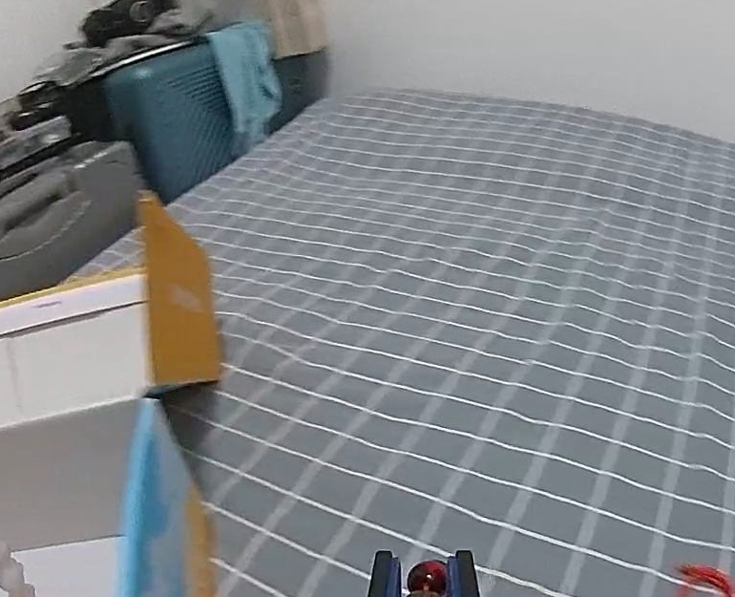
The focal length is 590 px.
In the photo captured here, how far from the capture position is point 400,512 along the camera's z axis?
37.3 cm

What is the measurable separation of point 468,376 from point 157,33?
0.91 meters

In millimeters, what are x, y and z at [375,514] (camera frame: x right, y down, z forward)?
(4, 143, 373)

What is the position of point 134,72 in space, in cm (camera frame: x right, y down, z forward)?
(-40.5, -40.9, 91.9)

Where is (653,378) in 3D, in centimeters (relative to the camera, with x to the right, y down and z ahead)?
(25.3, 6.3, 47.6)

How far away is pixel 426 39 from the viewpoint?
3.712 ft

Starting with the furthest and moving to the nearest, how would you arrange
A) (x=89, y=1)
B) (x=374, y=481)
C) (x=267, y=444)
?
1. (x=89, y=1)
2. (x=267, y=444)
3. (x=374, y=481)

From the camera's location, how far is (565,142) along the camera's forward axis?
0.93 m

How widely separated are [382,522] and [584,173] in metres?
0.67

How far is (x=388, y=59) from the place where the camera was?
3.920 feet

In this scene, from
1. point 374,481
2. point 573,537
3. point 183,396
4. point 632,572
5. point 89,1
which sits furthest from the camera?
point 89,1

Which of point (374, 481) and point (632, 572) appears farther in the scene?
point (374, 481)

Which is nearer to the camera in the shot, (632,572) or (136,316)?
(632,572)

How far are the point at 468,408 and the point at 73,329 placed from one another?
1.256 feet

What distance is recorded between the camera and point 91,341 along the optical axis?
529 millimetres

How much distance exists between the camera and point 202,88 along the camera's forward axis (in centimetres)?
101.1

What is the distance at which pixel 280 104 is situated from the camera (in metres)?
1.17

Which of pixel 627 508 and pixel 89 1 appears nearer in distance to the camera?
pixel 627 508

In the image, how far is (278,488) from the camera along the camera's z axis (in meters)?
0.40

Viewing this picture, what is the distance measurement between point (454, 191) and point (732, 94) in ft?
1.81

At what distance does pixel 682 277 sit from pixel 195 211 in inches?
27.88

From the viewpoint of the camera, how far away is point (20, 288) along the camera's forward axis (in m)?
0.78

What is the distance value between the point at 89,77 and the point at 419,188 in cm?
61.7
